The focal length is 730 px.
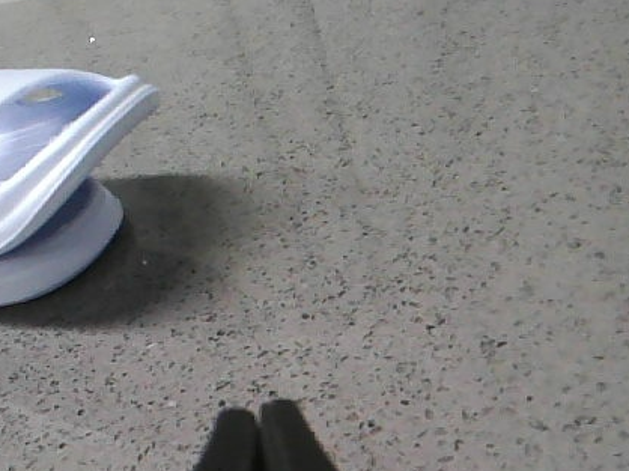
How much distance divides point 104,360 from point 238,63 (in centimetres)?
22.9

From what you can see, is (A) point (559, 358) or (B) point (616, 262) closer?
(A) point (559, 358)

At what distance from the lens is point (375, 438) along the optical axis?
0.699 ft

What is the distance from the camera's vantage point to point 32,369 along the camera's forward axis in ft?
0.913

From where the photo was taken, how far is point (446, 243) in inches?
10.63

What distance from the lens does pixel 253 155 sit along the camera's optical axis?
0.355 m

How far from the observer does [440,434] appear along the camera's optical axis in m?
0.209

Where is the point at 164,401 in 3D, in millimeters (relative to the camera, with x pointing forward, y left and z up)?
(247, 51, -57)

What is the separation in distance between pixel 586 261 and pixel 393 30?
0.698 feet

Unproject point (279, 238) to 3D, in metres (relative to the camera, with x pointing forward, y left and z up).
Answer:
(0.300, 0.014, -0.001)

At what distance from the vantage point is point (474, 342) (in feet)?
0.759

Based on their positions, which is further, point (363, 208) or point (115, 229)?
point (115, 229)

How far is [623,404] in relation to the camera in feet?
0.663

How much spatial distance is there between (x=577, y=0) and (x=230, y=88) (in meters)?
0.183

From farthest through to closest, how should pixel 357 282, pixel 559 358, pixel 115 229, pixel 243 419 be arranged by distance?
1. pixel 115 229
2. pixel 357 282
3. pixel 559 358
4. pixel 243 419

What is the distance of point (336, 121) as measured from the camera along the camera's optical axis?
0.358m

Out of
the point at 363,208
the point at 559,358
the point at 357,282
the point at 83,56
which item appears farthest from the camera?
the point at 83,56

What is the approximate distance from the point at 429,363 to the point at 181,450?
82 mm

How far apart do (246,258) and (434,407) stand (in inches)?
4.29

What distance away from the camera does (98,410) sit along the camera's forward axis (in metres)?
0.252

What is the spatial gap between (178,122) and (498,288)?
224 millimetres

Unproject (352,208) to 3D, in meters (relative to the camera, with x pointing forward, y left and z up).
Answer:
(0.302, -0.016, 0.011)

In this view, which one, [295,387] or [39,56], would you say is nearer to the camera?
[295,387]
